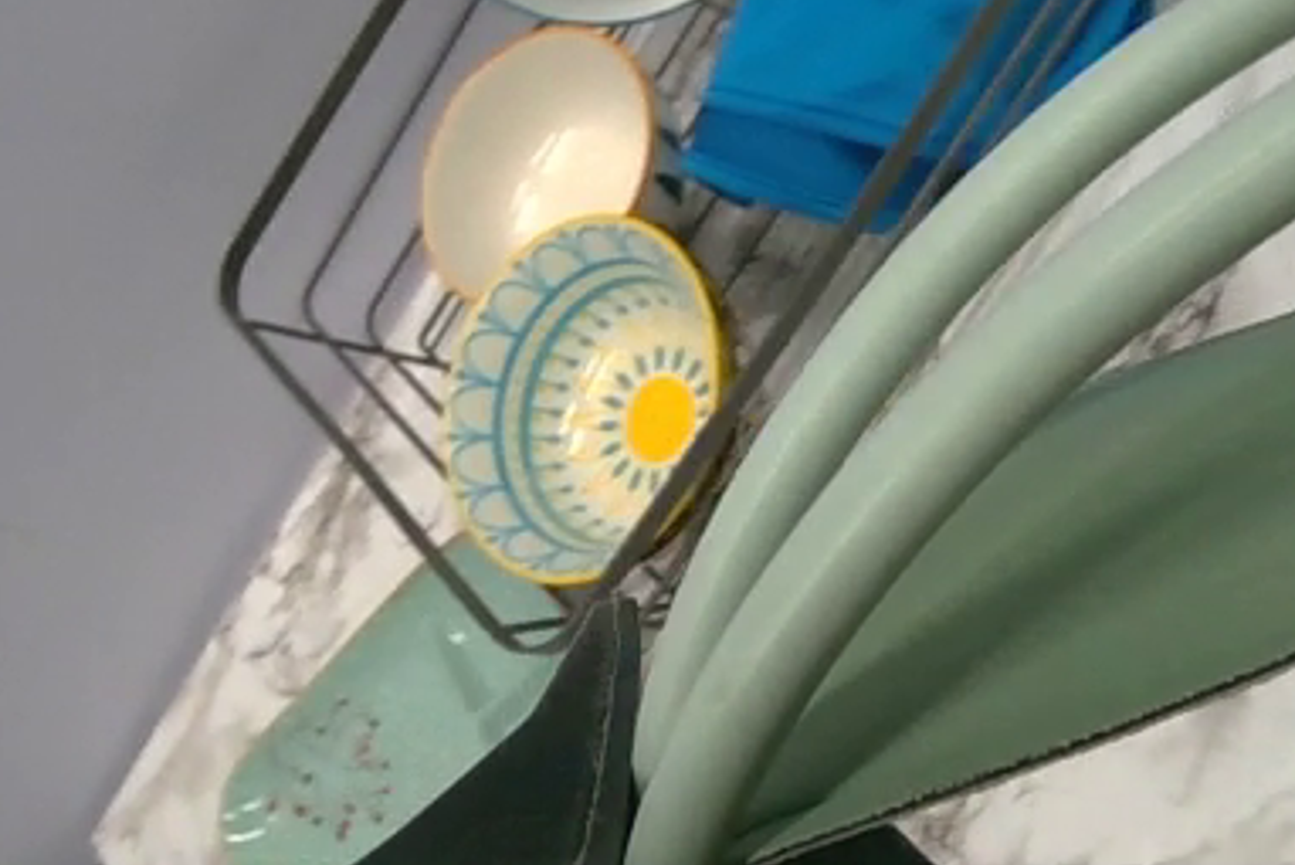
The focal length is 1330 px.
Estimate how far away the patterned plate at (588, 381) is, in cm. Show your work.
Real size ≈ 12.1 cm
Opposite edges: (473, 533), (674, 243)
Size in pixels = √((674 - 473)² + (533 - 243)²) = 353 px
Depth = focal length · real size / size in pixels = 1330 · 12.1 / 353 = 45.6 cm
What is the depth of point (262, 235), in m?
0.552
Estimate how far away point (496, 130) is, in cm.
53.1
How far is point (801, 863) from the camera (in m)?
0.082
